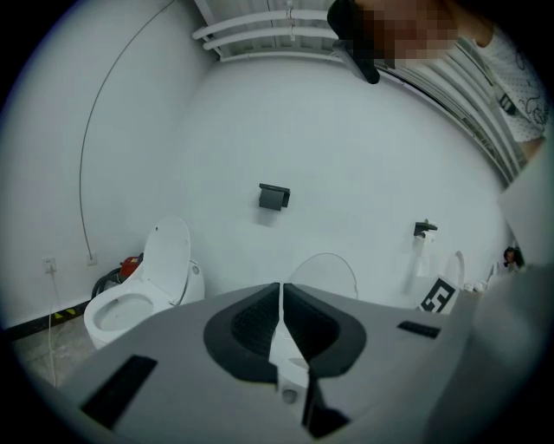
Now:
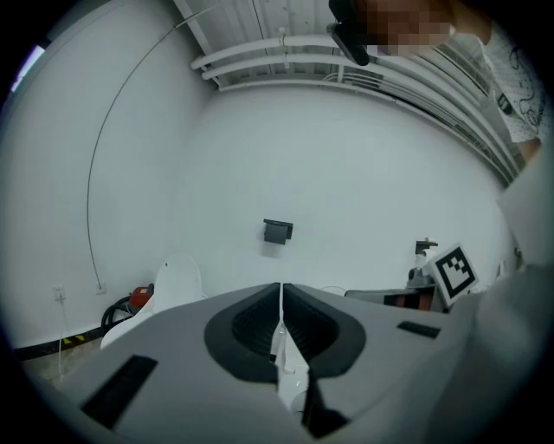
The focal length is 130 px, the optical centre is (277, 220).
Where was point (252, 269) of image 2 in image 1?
[245, 237]
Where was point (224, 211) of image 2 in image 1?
[219, 177]
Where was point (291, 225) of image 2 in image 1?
[288, 190]
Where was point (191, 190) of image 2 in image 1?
[187, 158]
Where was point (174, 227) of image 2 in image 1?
[168, 196]
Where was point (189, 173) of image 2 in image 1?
[185, 142]
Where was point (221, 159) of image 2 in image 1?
[218, 126]
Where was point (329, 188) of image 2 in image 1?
[329, 157]
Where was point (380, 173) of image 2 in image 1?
[383, 148]
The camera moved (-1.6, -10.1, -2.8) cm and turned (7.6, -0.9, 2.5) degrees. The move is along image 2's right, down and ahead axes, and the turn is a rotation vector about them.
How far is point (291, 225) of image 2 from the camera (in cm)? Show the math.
Match in image 1: (288, 190)
Lens distortion: small
With the camera's turn undone = (288, 190) rotated by (-7.6, 0.9, -2.5) degrees = (289, 207)
Parallax in y = 207 - 225 = -18 px
Pixels from centre = 207 - 220 = -13 px
Depth = (focal length * move down - pixels from centre * move ahead) / parallax = (130 * (-10.1) - (-13) * (-2.8)) / (-18) = (-1313 - 36.4) / (-18) = -1349.4 / (-18) = 75.0 cm
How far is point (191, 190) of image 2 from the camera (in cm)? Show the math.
Match in image 1: (187, 158)
Lens distortion: too large to triangulate
Depth by eye ≈ 100.0 cm
